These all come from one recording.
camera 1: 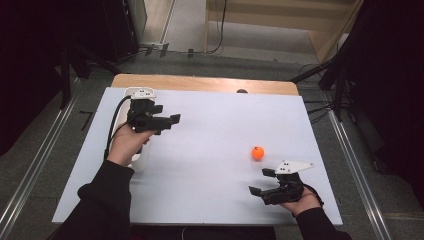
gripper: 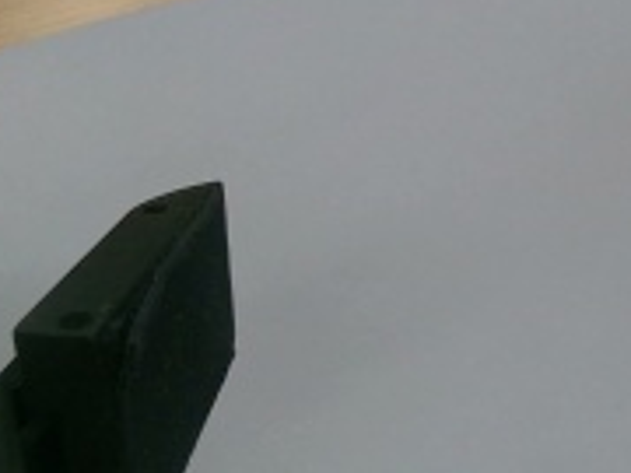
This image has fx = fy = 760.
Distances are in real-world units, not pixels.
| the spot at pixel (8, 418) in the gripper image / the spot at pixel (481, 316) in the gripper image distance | 0.218 meters. |
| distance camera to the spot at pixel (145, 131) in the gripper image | 0.304 meters. |
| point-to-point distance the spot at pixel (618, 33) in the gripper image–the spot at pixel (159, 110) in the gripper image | 0.226 meters. |
